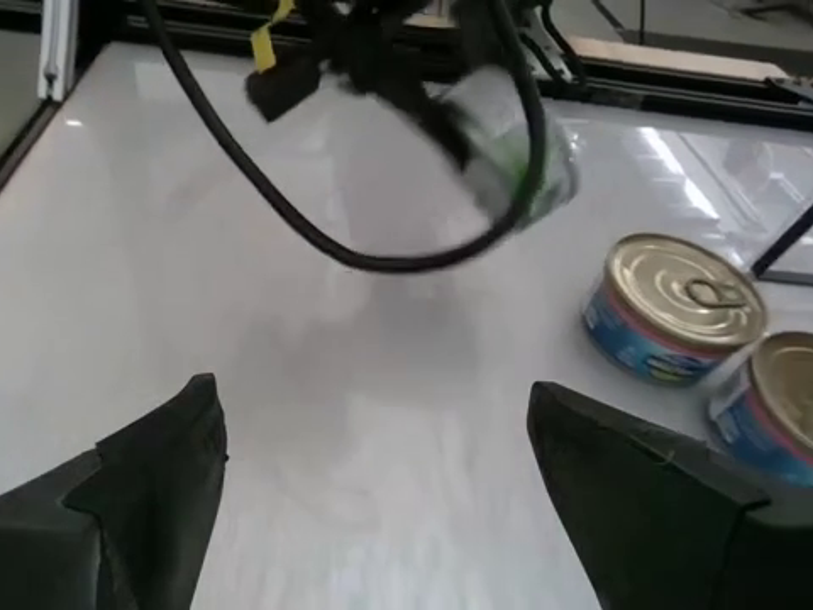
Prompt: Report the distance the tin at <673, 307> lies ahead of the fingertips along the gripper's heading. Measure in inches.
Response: 7.1 in along the approach axis.

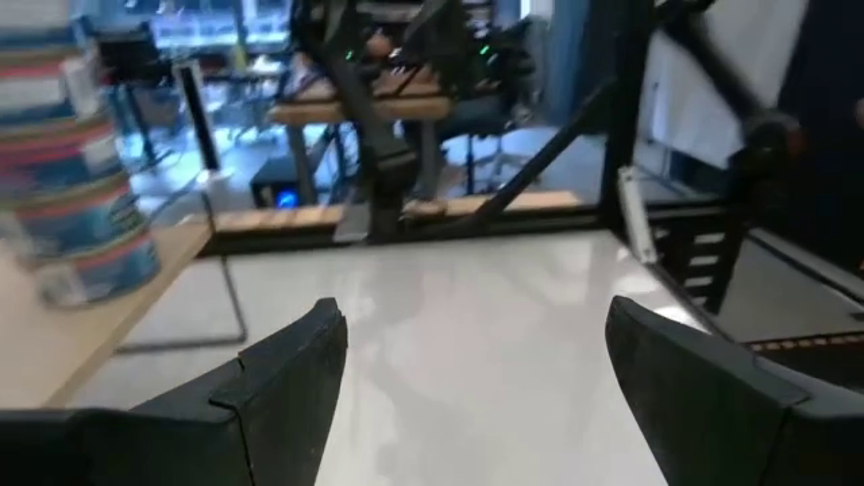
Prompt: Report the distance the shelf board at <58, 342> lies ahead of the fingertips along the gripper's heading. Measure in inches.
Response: 5.7 in along the approach axis.

